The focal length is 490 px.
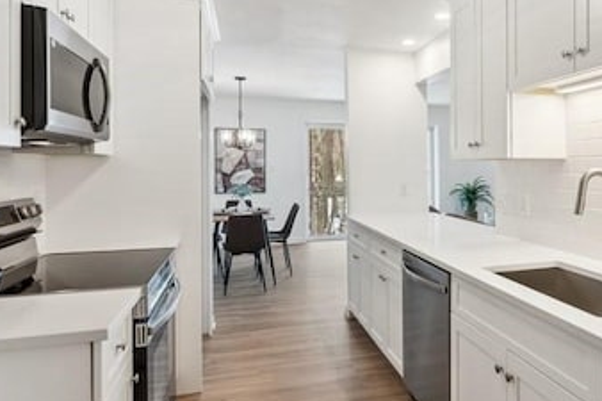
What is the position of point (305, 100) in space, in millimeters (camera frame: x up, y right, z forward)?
(1648, 130, 8026)

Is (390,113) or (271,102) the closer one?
(390,113)

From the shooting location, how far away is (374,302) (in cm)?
335

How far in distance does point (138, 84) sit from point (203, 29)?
1.82 ft

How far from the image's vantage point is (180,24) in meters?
2.96

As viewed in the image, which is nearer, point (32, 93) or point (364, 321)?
point (32, 93)

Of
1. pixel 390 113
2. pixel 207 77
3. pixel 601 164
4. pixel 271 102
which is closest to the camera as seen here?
pixel 601 164

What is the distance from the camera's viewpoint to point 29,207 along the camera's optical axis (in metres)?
2.56

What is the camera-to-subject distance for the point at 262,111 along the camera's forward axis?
8006mm

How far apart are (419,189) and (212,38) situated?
2.11 meters

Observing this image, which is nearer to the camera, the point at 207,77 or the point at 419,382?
the point at 419,382

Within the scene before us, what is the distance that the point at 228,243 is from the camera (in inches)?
209

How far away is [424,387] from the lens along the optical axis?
2.43m

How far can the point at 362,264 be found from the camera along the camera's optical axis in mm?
3692

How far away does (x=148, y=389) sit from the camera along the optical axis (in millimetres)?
1969

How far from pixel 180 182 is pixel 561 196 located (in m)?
2.10

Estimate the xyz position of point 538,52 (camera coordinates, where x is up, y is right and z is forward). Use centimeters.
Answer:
(62, 100, 187)

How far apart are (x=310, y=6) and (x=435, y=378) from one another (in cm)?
237

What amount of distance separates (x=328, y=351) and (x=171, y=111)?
1910 mm

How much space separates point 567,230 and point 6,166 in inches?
102

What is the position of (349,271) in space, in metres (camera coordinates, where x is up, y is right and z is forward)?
(-0.59, 0.44, 4.16)

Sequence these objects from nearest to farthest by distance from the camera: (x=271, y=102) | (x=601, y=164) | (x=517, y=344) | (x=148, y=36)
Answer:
(x=517, y=344)
(x=601, y=164)
(x=148, y=36)
(x=271, y=102)

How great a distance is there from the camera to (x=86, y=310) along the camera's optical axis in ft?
5.48
